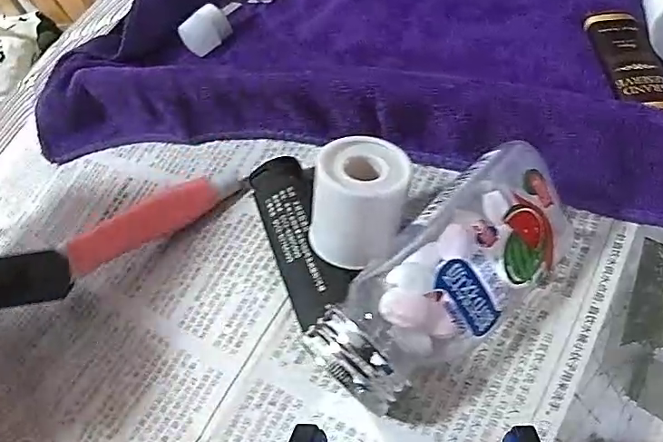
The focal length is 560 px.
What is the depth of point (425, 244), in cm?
14.0
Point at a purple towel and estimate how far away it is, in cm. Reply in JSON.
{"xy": [445, 44], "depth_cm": 21.9}
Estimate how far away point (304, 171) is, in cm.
20.1
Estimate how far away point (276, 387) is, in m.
0.168
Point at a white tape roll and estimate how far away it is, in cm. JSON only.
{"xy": [359, 182], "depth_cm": 15.4}
